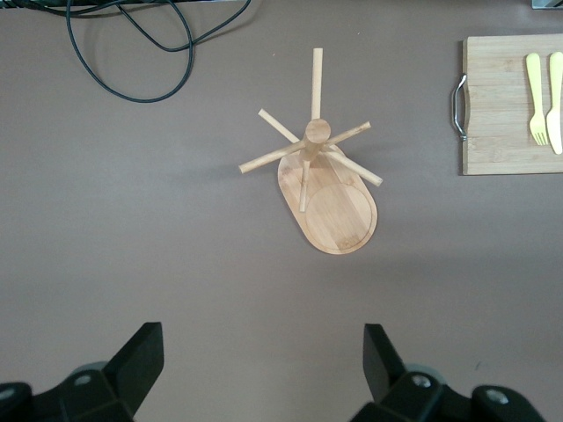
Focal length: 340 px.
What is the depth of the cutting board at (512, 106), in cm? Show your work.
Physical size ≈ 23.8 cm
Edges: (512, 36), (512, 173)
Size in pixels = 173 − 36 = 137 px
Distance from the camera = focal length × physical size ÷ size in pixels = 340 × 23.8 ÷ 137 = 59.1 cm
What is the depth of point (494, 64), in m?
0.59
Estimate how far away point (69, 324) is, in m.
0.64
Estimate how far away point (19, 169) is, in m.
0.62
